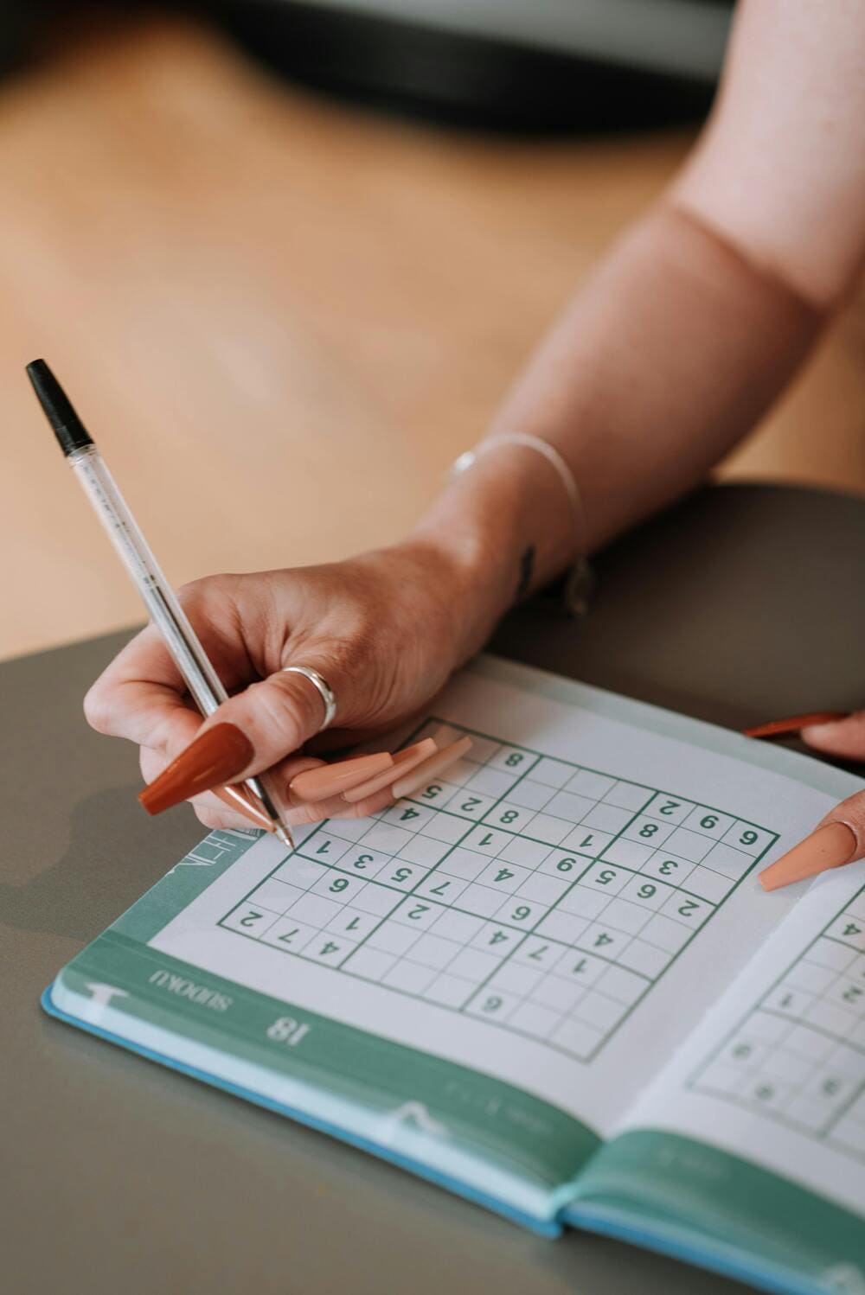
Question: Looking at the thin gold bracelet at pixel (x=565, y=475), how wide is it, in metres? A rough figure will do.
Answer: It's about 0.06 m across.

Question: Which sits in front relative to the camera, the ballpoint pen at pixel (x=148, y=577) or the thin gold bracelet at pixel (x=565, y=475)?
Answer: The ballpoint pen is closer.

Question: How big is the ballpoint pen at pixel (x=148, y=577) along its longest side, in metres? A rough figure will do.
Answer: It measures roughly 0.14 m.

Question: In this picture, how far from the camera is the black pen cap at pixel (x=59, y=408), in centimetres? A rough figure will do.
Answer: 53 cm from the camera.

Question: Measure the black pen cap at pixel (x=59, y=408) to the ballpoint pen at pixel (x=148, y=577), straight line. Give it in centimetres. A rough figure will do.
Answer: Around 5 cm, point to point.

